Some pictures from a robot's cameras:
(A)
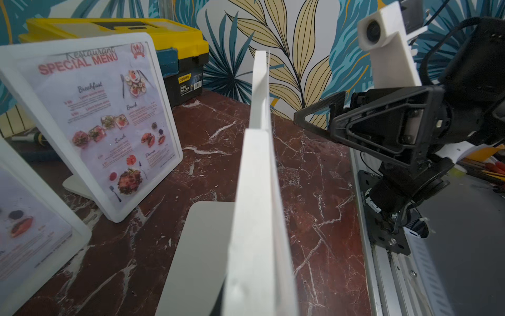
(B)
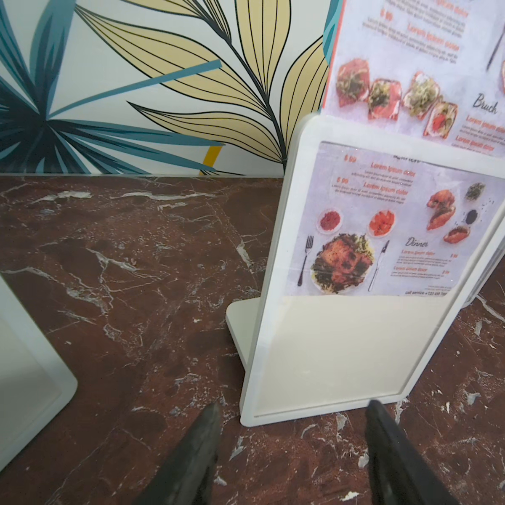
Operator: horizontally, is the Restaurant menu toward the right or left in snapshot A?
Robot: left
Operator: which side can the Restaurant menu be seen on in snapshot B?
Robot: right
